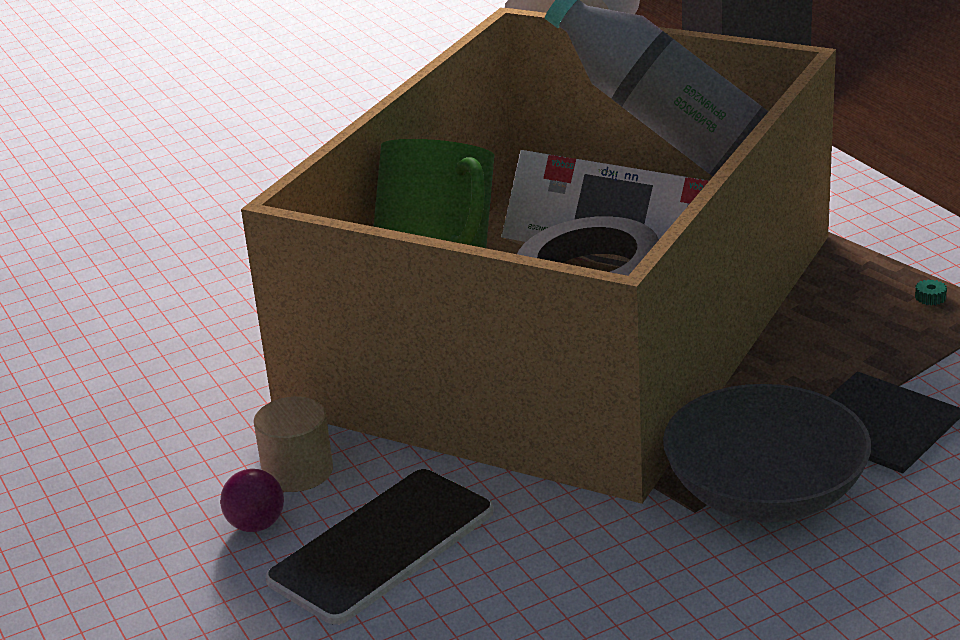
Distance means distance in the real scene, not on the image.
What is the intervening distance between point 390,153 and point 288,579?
1.155 ft

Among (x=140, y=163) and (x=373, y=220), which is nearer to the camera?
(x=373, y=220)

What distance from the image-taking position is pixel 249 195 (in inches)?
63.57

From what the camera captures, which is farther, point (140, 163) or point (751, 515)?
point (140, 163)

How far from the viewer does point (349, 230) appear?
117.4cm

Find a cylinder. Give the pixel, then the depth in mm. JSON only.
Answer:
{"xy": [294, 442], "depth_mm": 1191}

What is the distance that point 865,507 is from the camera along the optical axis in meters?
1.155

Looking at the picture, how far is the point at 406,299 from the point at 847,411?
0.309 m

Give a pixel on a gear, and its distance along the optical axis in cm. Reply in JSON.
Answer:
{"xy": [930, 292], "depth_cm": 136.0}

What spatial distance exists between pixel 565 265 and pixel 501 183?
450 millimetres

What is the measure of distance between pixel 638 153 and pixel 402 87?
0.241 metres

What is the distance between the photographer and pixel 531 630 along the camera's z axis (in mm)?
1074

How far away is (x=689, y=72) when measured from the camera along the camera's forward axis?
1.335 m

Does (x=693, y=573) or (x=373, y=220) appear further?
(x=373, y=220)

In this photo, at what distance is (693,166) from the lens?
4.870ft

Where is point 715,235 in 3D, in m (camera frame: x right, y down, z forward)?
(0.163, -0.059, 1.202)

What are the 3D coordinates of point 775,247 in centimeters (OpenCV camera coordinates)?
(22.8, -5.6, 133.6)

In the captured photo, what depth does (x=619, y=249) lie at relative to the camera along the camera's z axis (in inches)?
52.57

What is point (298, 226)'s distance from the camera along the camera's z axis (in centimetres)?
119.5
